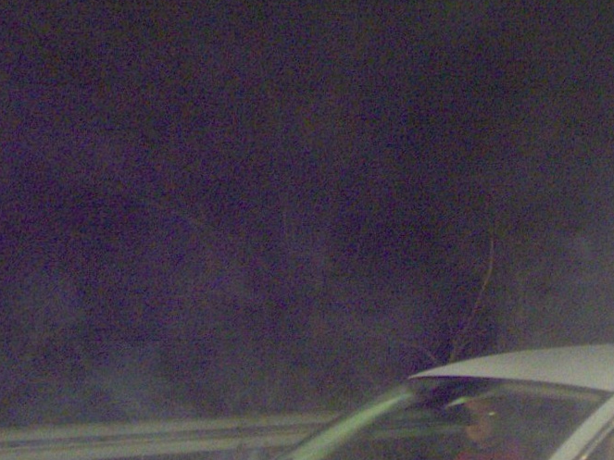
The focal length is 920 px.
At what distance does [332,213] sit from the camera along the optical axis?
1824cm

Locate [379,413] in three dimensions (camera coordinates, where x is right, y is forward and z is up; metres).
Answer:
(0.27, 3.50, -0.67)

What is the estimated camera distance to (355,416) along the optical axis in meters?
3.61

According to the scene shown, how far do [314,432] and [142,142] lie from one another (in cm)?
1311

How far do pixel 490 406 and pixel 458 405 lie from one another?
597 millimetres

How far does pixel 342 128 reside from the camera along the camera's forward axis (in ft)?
56.7

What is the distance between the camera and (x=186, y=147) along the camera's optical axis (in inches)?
574

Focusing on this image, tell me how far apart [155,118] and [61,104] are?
1.42 m

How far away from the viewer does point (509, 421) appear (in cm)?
344

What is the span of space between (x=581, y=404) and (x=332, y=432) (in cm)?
107

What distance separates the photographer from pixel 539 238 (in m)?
16.0

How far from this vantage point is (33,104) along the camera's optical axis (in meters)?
15.4

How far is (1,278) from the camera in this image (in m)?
14.9

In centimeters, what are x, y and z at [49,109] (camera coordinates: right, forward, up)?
(-399, 1663, 181)

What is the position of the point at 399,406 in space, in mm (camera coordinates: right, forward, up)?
(330, 3292, -612)

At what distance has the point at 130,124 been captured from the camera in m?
15.9
